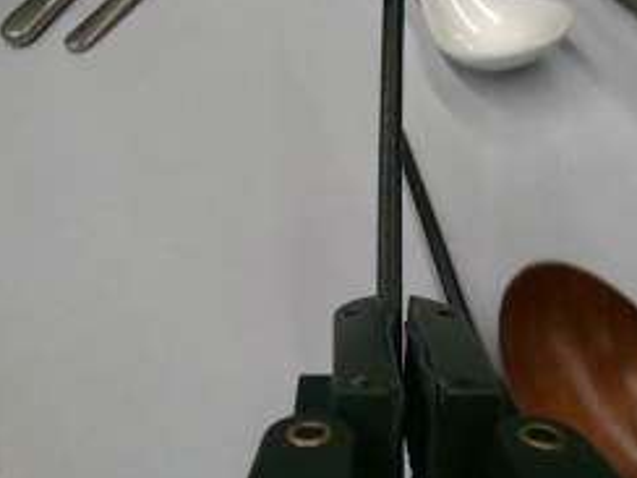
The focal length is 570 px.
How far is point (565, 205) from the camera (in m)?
0.18
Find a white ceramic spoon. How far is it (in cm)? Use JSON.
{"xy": [494, 27], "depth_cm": 20.0}
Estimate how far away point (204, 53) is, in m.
0.24
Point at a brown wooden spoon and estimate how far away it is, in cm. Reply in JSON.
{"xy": [604, 380], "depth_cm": 14.0}
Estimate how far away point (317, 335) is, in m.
0.17
